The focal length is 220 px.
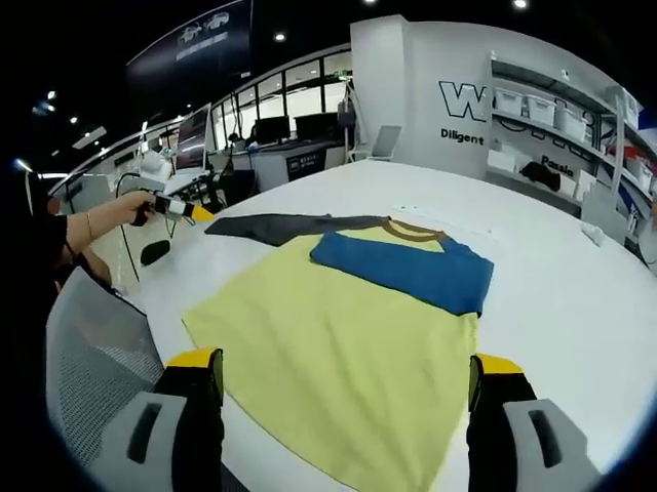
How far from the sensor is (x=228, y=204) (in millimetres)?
2578

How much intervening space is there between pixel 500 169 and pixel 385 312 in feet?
6.486

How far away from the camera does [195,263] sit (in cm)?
37.5

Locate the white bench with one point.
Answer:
[575, 297]

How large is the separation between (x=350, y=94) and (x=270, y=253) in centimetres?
256.0

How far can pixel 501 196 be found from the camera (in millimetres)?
655

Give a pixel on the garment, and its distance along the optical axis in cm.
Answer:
(344, 349), 22.1 cm

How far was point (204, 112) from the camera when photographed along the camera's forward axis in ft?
1.595

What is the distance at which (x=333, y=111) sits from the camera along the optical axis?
3067mm

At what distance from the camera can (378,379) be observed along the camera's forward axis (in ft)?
0.616

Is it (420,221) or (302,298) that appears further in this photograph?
(420,221)

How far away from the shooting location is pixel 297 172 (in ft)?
7.224

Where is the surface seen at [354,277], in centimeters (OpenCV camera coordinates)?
(2.1, 3.0, 31.9)

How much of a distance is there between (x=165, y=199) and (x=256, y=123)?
8.799 ft

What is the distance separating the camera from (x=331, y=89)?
9.459ft

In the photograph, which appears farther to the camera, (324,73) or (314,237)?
(324,73)

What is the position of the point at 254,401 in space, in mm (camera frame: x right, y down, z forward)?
(-87, 145, 169)

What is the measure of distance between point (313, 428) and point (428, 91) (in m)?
2.908

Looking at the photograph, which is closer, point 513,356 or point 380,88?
point 513,356
